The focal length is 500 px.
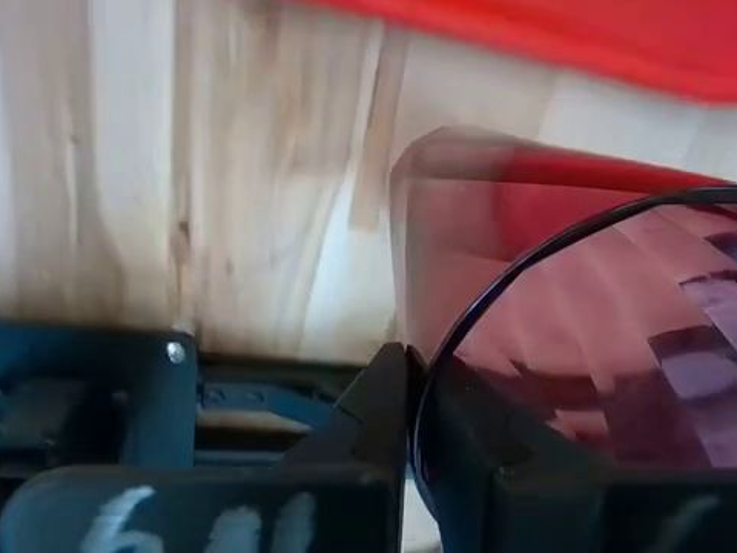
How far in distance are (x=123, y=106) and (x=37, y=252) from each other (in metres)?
0.084

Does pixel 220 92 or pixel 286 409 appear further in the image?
pixel 286 409

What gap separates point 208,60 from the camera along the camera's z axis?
8.41 inches

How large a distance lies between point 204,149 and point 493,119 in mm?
139

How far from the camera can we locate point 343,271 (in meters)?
0.268

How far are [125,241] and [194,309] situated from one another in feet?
0.158

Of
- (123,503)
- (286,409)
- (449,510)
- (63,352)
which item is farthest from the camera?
(286,409)

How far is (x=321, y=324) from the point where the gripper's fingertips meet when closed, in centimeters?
17.5

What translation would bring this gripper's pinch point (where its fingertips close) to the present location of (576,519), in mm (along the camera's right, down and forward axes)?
(7, 0, -68)

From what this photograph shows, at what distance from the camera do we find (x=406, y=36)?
221 millimetres

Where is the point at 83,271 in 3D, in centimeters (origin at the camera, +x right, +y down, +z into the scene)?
(-14.1, -0.3, 24.5)

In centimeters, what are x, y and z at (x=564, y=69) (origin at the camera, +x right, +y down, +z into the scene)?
(9.4, -9.9, 23.9)

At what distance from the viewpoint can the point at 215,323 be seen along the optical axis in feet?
0.883

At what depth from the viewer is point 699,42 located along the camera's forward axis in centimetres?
23.8

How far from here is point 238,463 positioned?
282 millimetres

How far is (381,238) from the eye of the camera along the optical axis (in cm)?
26.3

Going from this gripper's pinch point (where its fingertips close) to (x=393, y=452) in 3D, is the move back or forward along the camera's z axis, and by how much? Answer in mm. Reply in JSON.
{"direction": "back", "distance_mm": 48}

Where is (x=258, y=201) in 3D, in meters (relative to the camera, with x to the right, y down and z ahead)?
(-0.054, -0.036, 0.244)

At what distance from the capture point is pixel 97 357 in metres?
0.240

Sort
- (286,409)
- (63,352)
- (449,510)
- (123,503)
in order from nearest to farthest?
(123,503) < (449,510) < (63,352) < (286,409)

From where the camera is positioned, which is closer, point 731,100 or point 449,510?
point 449,510

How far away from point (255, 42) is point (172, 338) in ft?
0.466

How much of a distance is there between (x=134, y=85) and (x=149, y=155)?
0.099ft

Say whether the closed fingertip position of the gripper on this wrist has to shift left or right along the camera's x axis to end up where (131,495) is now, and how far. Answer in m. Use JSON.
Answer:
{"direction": "left", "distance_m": 0.027}

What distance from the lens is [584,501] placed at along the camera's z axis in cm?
4.0

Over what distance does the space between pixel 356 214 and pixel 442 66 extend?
8.0cm

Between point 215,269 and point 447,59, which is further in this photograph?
point 215,269
